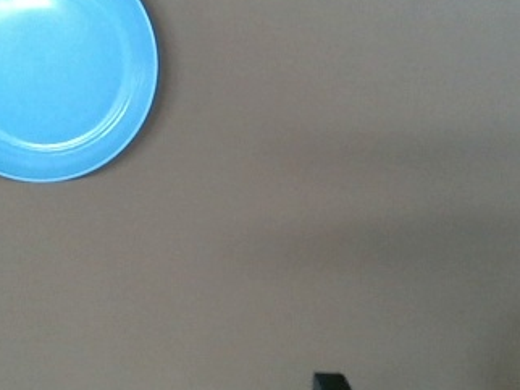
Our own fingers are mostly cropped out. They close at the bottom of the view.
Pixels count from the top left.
**Question:** Determine how far the end effector tips are from the blue plate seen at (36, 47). Use m. Return JSON.
**Answer:** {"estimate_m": 0.406}

